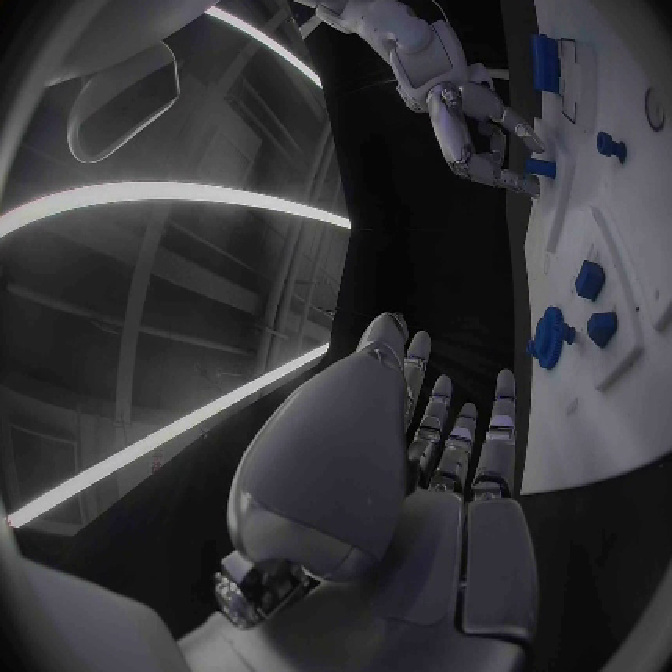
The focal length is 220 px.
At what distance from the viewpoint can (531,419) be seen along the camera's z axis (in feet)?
0.601

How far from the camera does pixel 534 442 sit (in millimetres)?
162

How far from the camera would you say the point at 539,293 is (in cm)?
21.3

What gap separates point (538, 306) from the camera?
21.7 cm

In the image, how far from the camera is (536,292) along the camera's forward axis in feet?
0.745
